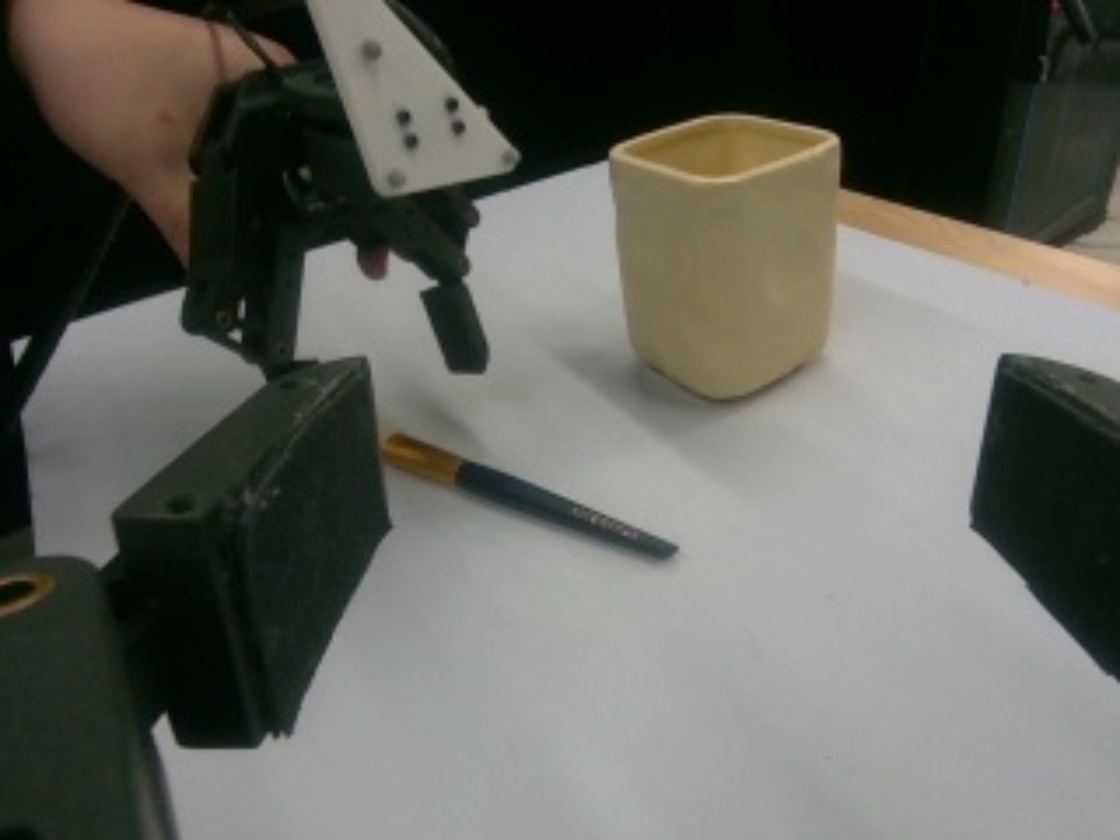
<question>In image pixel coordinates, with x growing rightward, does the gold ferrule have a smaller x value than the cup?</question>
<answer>Yes</answer>
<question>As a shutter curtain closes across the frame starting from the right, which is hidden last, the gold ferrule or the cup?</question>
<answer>The gold ferrule</answer>
